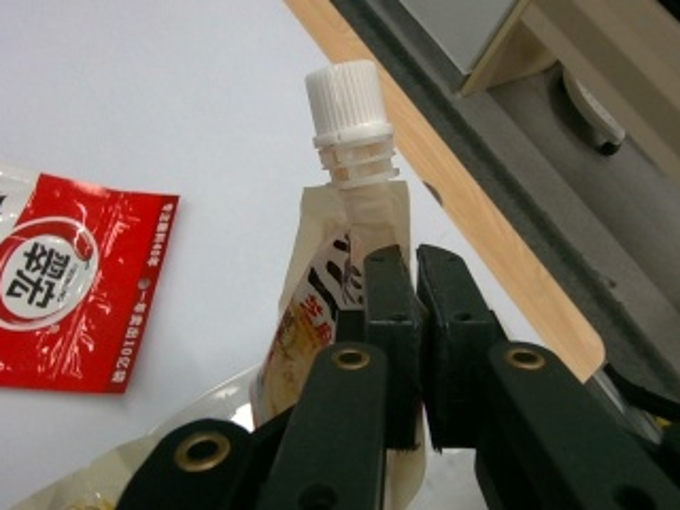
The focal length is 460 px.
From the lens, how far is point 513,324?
1.400ft

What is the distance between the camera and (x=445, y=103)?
155.1 centimetres

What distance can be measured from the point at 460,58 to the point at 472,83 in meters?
0.10

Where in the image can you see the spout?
[372, 226]

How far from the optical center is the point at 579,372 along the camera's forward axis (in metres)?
0.45

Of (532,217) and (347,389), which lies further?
(532,217)

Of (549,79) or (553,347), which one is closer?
(553,347)

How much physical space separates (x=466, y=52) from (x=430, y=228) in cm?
128.6

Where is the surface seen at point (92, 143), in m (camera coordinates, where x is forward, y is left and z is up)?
(0.386, 0.200, 0.091)

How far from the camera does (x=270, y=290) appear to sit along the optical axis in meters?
0.37

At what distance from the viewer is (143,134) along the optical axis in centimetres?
40.4

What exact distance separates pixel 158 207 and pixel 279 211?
0.10m

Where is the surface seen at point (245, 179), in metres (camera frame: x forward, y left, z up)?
(0.414, 0.083, 0.067)

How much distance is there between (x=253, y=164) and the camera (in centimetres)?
42.4

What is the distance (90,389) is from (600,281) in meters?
1.44

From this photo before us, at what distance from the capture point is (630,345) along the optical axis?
1.28m

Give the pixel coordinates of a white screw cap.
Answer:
(351, 100)

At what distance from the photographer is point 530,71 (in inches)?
69.04

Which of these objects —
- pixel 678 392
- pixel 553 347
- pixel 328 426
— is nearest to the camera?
pixel 328 426
